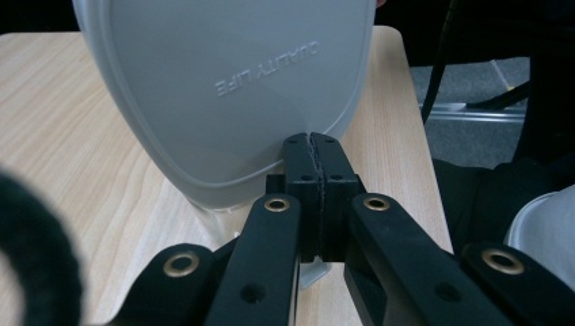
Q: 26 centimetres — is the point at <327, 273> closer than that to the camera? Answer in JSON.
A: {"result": true}
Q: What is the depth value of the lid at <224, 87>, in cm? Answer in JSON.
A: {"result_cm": 10.4}
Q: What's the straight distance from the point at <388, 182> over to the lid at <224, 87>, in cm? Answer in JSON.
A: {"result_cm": 16.4}
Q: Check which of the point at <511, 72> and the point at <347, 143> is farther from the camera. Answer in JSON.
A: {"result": "point at <511, 72>"}
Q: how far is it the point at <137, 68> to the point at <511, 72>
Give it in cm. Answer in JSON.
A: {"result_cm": 167.3}
